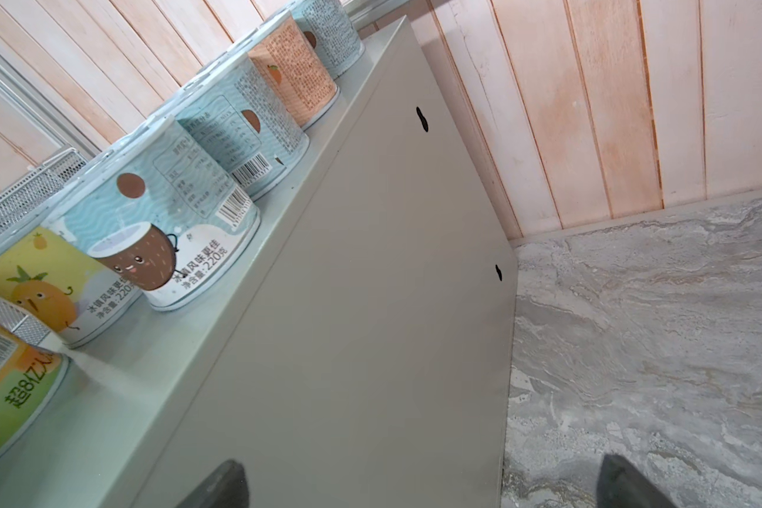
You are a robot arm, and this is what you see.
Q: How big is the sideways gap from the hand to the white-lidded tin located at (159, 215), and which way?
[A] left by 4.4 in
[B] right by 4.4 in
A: A
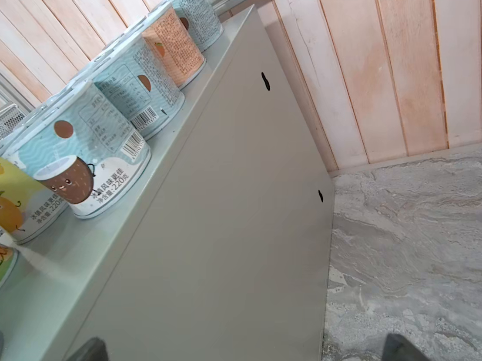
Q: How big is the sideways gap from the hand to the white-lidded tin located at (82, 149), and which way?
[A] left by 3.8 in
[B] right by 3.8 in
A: A
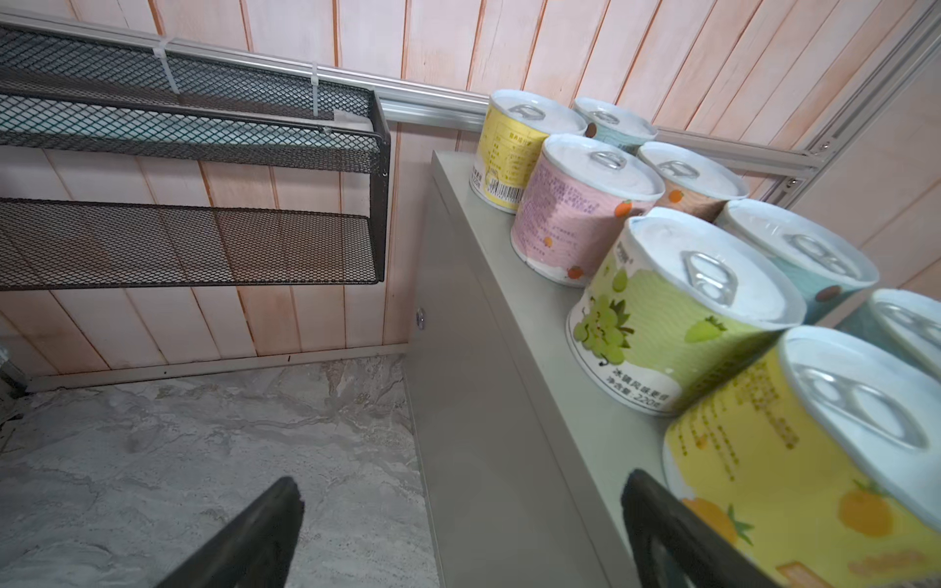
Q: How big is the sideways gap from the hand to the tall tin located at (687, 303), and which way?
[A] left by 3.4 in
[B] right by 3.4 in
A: B
